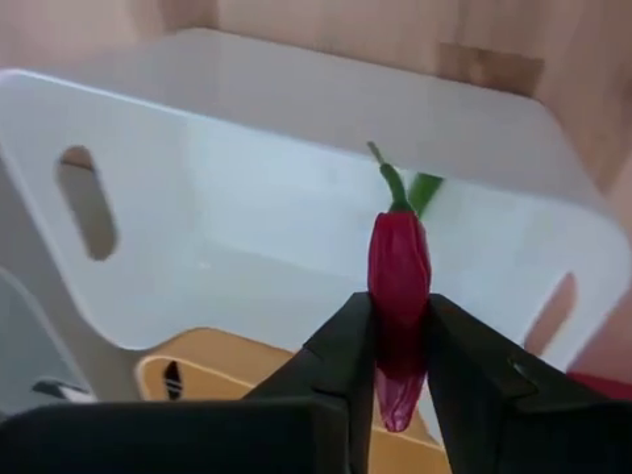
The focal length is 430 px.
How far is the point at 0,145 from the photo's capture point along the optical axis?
0.15 metres

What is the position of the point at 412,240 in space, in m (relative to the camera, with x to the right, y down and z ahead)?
(0.022, 0.001, 0.095)

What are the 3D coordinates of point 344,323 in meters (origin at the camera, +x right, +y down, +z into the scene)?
(0.006, 0.017, 0.086)

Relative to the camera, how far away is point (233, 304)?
0.23m

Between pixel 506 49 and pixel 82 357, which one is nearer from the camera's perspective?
pixel 506 49

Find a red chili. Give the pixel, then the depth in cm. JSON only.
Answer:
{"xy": [398, 269], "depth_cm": 9.5}

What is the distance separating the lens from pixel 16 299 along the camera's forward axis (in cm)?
37.6

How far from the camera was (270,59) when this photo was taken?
0.16m

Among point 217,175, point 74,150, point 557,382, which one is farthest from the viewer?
point 74,150

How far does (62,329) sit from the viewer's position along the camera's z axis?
0.786 feet

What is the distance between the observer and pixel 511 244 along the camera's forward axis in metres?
0.20

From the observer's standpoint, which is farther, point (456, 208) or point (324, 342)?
point (456, 208)

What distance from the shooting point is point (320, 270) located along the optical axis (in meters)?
0.25

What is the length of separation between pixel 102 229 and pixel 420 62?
0.512 feet

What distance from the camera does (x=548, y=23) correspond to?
0.14 meters

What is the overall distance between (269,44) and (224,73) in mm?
42

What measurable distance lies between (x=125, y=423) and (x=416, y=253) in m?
0.07

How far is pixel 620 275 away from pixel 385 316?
0.217ft
